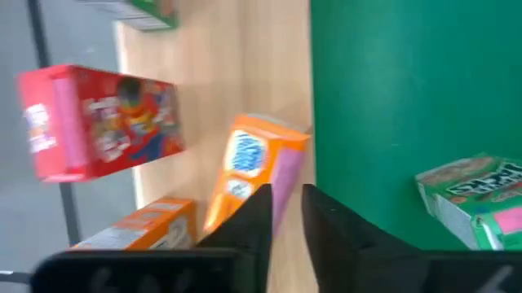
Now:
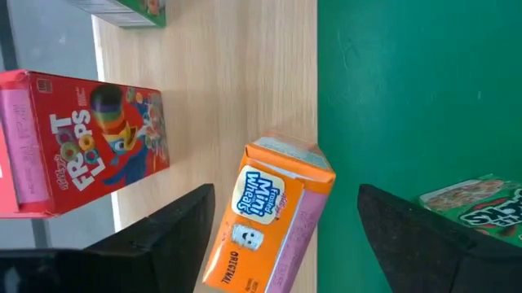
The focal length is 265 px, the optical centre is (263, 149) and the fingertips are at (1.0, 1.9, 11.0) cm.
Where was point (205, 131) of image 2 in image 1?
[214, 120]
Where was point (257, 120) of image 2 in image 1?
[258, 109]
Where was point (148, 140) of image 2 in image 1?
[164, 126]
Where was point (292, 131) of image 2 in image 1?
[289, 116]
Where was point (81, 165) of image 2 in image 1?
[112, 141]
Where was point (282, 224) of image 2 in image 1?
[266, 175]
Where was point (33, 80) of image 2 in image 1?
[77, 72]
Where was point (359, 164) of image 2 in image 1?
[358, 150]
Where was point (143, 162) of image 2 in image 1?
[160, 144]
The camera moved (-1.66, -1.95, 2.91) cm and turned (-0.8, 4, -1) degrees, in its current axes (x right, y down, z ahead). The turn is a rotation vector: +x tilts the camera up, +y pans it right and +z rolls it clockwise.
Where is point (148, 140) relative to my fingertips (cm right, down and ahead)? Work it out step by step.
Same point in image 1: (164, 126)
Lens distortion: small
Corrected for the turn = (164, 126) rotated by (0.8, -4, 1) degrees = (143, 120)
Disparity in y = 120 - 140 = -20 px
Pixels from centre = 120 - 149 = -29 px
Depth = (focal length × move down - pixels from centre × move ahead) / disparity = (265 × (-1.95) - (-29) × 2.91) / (-20) = (-516.75 - (-84.39)) / (-20) = -432.36 / (-20) = 21.6 cm
Right of the camera = (x - centre x) × depth / focal length = (148 - 263) × 21.6 / 265 = -9.4 cm
Down from the camera = (y - centre y) × depth / focal length = (140 - 149) × 21.6 / 265 = -0.7 cm
Offset = (right, down, depth) - fingertips = (-9.4, -0.7, 21.6) - (1.0, 1.9, 11.0) = (-10.4, -2.6, 10.6) cm
Between the fingers? no
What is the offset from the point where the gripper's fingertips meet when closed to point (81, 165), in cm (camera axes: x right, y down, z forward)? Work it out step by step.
Same point in image 1: (112, 141)
Lens distortion: small
Corrected for the turn = (112, 141) rotated by (0.8, -4, 1) degrees = (87, 134)
Disparity in y = 134 - 165 = -31 px
Pixels from centre = 134 - 149 = -15 px
Depth = (focal length × move down - pixels from centre × move ahead) / disparity = (265 × (-1.95) - (-15) × 2.91) / (-31) = (-516.75 - (-43.65)) / (-31) = -473.1 / (-31) = 15.3 cm
Right of the camera = (x - centre x) × depth / focal length = (81 - 263) × 15.3 / 265 = -10.5 cm
Down from the camera = (y - centre y) × depth / focal length = (165 - 149) × 15.3 / 265 = 0.9 cm
Offset = (right, down, depth) - fingertips = (-10.5, 0.9, 15.3) - (1.0, 1.9, 11.0) = (-11.5, -1.0, 4.3) cm
Between the fingers? no
